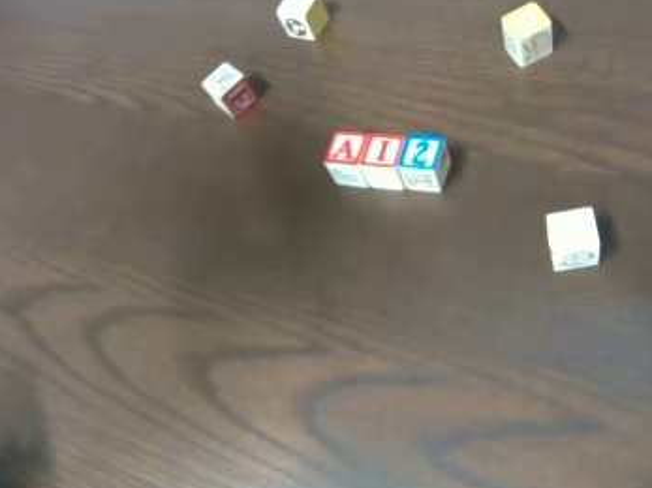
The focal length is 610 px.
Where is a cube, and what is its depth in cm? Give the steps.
Position in the image: (574, 235)
Edge pixels: (569, 211), (578, 267)
Span in pixels = √((578 − 569)² + (267 − 211)²) = 57 px
True span ≈ 3.7 cm
Depth = focal length × true span ÷ span in pixels = 610 × 3.7 ÷ 57 = 39.6 cm
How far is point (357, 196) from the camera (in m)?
0.485
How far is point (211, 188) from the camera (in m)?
0.524
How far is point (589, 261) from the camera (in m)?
0.408
